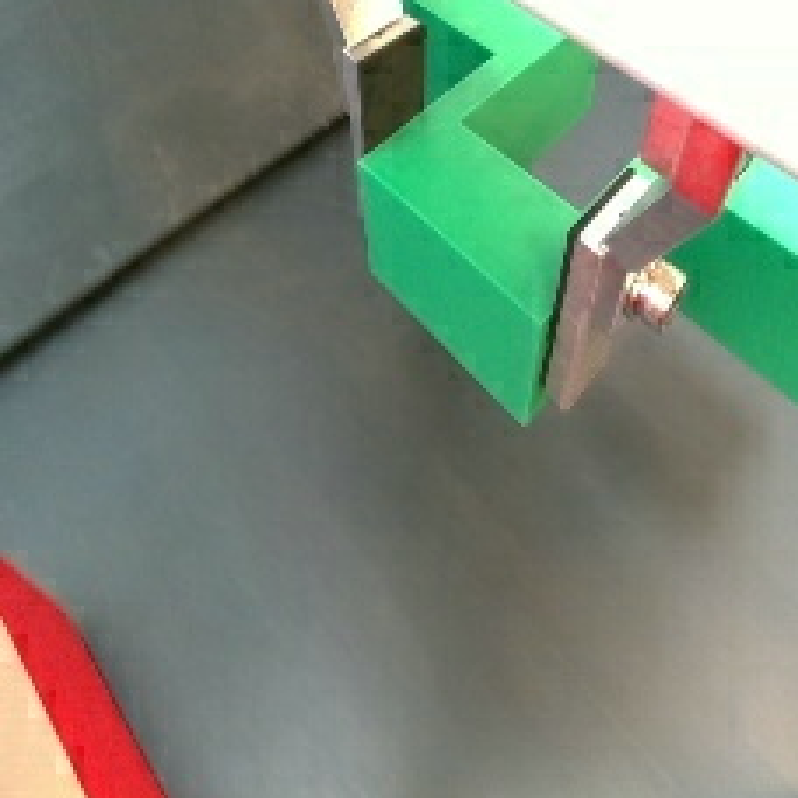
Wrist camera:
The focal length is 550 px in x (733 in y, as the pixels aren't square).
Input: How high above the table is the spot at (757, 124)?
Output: approximately 0.134 metres
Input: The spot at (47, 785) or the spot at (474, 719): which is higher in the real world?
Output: the spot at (47, 785)
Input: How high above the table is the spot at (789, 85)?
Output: approximately 0.138 metres
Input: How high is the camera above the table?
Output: approximately 0.170 metres
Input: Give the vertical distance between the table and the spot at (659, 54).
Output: approximately 0.134 metres
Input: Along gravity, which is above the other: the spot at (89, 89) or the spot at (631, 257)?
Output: the spot at (631, 257)
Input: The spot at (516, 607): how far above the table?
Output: approximately 0.000 metres
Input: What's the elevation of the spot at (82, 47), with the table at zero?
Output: approximately 0.054 metres
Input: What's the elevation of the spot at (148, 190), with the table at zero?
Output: approximately 0.019 metres
